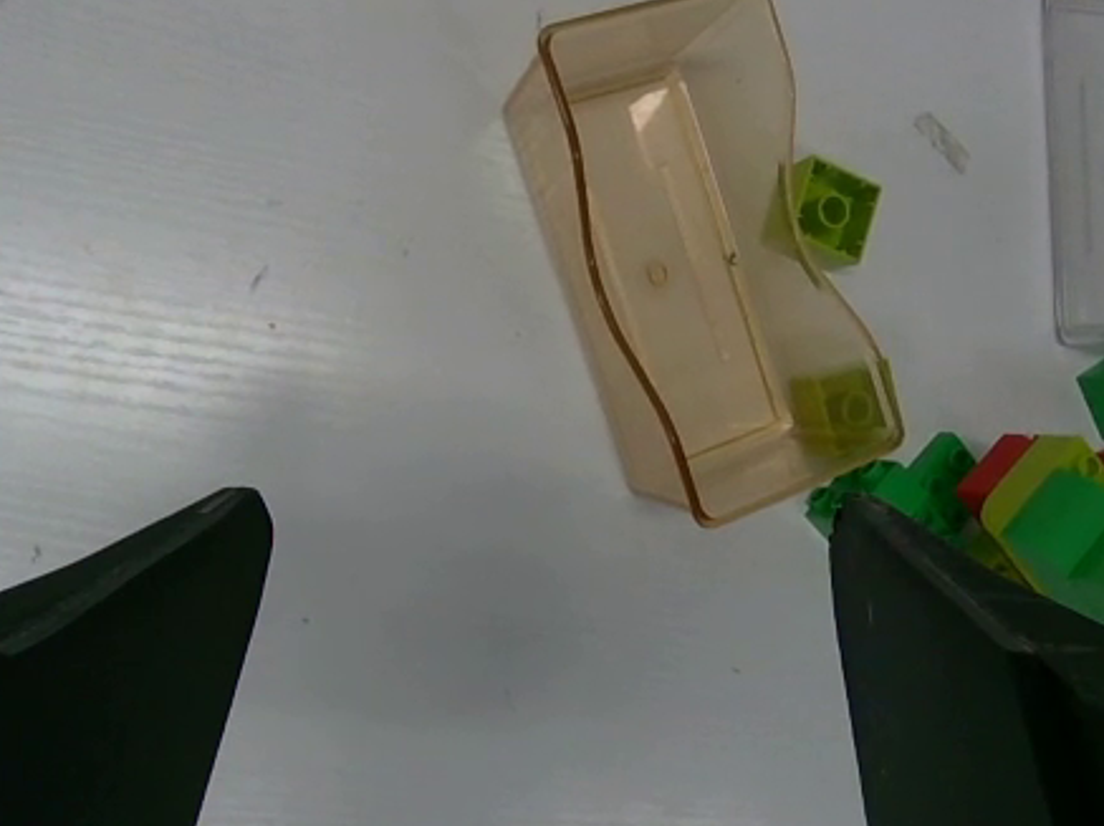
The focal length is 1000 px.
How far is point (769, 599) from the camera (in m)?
0.382
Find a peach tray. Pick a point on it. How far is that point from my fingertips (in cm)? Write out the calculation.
Where the fingertips would meet: pixel (528, 517), depth ~ 14.9 cm
Peach tray: pixel (685, 243), depth ~ 37.4 cm
Forward = object depth - fingertip depth = 37.4 - 14.9 = 22.5 cm
Right of the fingertips ~ 5.0 cm
Down from the fingertips ~ -7.8 cm
Total distance = sqrt(forward**2 + right**2 + down**2) = sqrt(22.5**2 + 5.0**2 + (-7.8)**2) = 24.3 cm
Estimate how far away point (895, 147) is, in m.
0.401
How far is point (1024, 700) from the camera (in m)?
0.077
